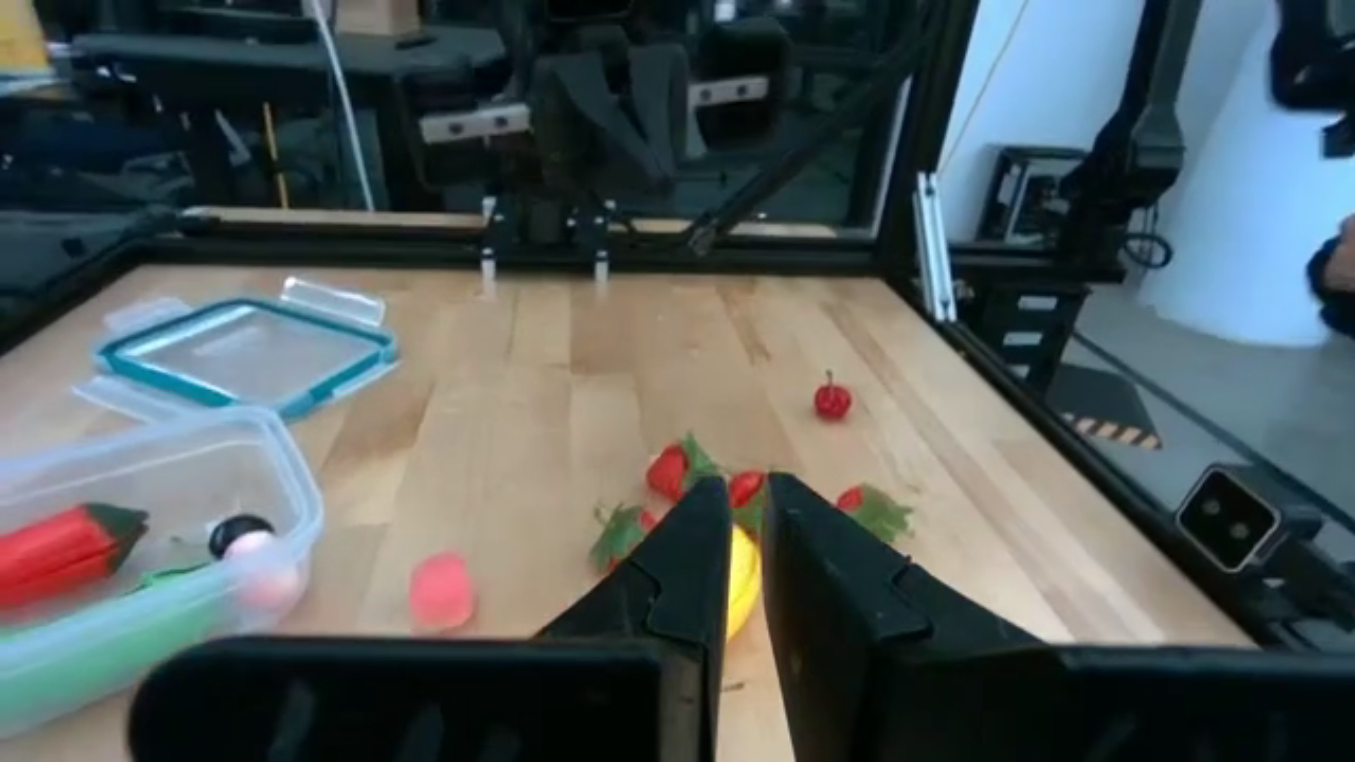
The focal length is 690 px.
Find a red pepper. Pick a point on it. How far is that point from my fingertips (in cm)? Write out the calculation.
Where the fingertips would meet: at (747, 508), depth: about 11.0 cm
Red pepper: at (64, 553), depth: about 28.8 cm
Forward = object depth - fingertip depth = 28.8 - 11.0 = 17.8 cm
Right of the fingertips: about -27.3 cm
Down from the fingertips: about 5.1 cm
Total distance = sqrt(forward^2 + right^2 + down^2) = sqrt(17.8^2 + (-27.3)^2 + 5.1^2) = 33.0 cm
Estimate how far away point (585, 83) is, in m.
0.294
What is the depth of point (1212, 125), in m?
2.544
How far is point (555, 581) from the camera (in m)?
0.328
